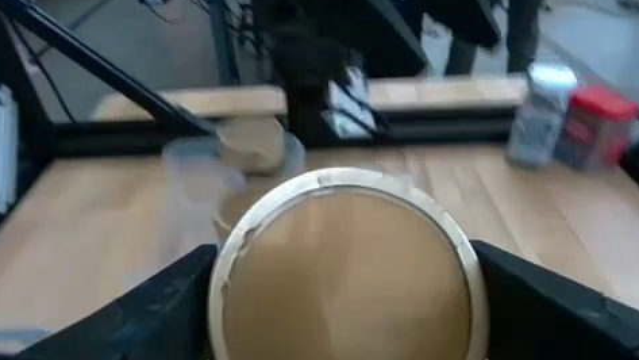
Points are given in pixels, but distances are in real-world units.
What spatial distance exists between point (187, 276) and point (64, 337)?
26 mm

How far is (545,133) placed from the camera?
19.60 inches

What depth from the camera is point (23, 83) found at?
522 millimetres

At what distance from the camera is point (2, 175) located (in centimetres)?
50.3

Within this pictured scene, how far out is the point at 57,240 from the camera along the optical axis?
461mm

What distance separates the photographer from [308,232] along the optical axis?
9.3 cm

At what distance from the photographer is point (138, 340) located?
0.205 feet

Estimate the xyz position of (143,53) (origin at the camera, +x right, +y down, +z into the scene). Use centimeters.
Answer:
(-118.9, -85.3, 294.3)

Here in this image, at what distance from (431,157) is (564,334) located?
50.2 centimetres

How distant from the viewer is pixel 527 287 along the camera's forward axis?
0.268 feet

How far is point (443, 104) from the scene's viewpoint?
633 mm

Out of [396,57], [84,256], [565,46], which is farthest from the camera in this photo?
[565,46]

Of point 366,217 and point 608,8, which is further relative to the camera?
point 608,8

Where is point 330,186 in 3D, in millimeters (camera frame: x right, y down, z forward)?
(2, 1, 97)

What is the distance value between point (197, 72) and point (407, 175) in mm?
2368

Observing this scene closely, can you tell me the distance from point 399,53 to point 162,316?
216 millimetres

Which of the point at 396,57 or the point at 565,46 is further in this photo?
the point at 565,46

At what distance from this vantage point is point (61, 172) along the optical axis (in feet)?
1.855

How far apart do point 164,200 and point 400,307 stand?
18.29 inches

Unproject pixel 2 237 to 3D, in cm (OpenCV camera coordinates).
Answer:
(-35.3, 6.4, 46.7)

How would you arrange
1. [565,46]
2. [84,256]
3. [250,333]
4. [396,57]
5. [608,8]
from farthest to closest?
[608,8] → [565,46] → [84,256] → [396,57] → [250,333]

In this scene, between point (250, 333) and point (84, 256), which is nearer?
point (250, 333)

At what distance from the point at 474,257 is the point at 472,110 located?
55.9 centimetres
